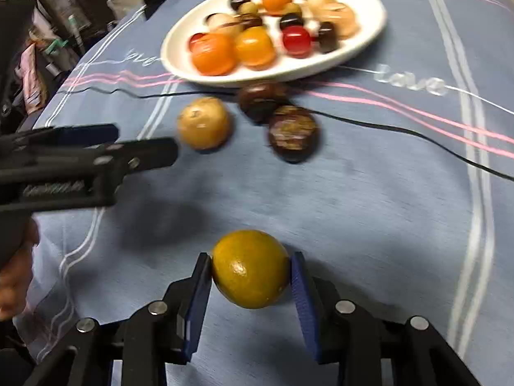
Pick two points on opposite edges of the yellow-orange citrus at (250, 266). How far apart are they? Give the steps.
Physical size: about 3.8 cm
Endpoints: (250, 230), (252, 309)
Size in the image = sqrt((252 - 250)^2 + (309 - 230)^2) = 79 px
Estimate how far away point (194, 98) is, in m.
0.242
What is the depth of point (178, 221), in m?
0.188
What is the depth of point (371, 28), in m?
0.186
